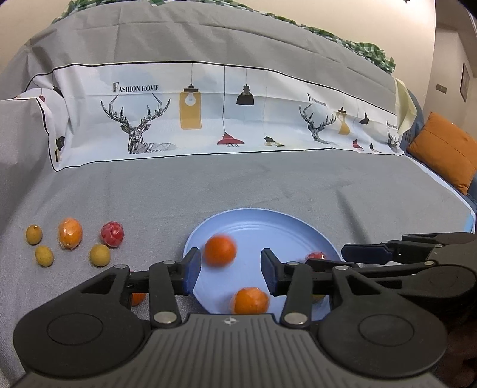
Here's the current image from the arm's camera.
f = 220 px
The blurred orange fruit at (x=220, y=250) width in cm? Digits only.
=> 3.7
